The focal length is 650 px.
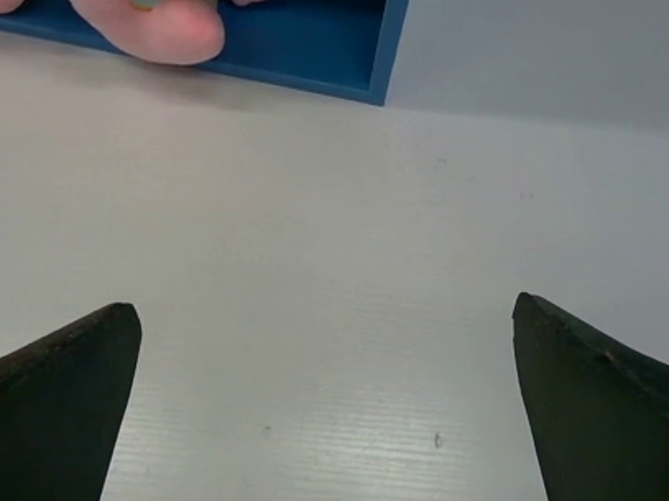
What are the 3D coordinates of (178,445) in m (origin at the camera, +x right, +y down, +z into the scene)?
(-0.080, 0.100, 0.338)

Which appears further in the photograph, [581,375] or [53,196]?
[53,196]

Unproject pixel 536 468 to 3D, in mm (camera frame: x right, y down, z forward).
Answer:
(108, 117, 347)

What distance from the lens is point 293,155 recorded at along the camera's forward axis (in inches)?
16.15

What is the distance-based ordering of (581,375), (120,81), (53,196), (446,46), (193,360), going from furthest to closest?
(446,46) → (120,81) → (53,196) → (193,360) → (581,375)

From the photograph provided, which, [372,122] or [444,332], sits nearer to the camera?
[444,332]

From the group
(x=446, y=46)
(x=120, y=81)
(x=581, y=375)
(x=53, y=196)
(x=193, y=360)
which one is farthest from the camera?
(x=446, y=46)

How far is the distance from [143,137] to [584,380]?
0.355m

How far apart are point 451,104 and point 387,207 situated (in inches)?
3.66

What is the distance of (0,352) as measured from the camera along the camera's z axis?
0.349 metres

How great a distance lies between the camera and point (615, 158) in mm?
431

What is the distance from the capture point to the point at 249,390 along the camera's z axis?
35.2cm

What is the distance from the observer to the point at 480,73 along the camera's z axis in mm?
449

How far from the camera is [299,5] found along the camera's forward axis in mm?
442

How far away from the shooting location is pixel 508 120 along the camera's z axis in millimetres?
435

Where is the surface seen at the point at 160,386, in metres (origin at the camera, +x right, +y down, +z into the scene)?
(-0.093, 0.072, 0.349)

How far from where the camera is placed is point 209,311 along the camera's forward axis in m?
0.367

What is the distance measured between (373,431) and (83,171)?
23.0 centimetres

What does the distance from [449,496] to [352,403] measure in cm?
6.9

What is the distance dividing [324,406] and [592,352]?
261mm

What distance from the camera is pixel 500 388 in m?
0.363

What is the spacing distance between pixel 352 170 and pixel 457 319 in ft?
0.373

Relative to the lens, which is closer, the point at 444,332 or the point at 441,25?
the point at 444,332
